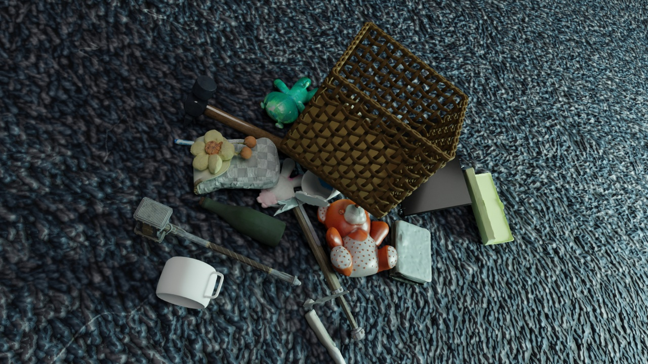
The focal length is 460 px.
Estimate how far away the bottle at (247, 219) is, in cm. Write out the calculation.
Edges: (200, 201), (282, 236)
Actual span across the line of sight ~ 17.7 cm
Span in pixels = sqrt((282 - 200)**2 + (236 - 201)**2) = 89 px
Depth = focal length * actual span / span in pixels = 460 * 17.7 / 89 = 91.5 cm
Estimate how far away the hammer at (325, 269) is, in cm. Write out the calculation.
Edges: (294, 200), (361, 339)
Actual span across the line of sight ~ 31.4 cm
Span in pixels = sqrt((361 - 294)**2 + (339 - 200)**2) = 154 px
Depth = focal length * actual span / span in pixels = 460 * 31.4 / 154 = 93.8 cm
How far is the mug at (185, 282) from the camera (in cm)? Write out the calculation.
Edges: (161, 273), (219, 293)
Actual span across the line of sight ~ 10.8 cm
Span in pixels = sqrt((219 - 161)**2 + (293 - 273)**2) = 61 px
Depth = focal length * actual span / span in pixels = 460 * 10.8 / 61 = 81.4 cm
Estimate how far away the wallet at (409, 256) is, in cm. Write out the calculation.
Edges: (410, 223), (410, 283)
Actual span across the line of sight ~ 13.3 cm
Span in pixels = 283 - 223 = 60 px
Depth = focal length * actual span / span in pixels = 460 * 13.3 / 60 = 102.0 cm
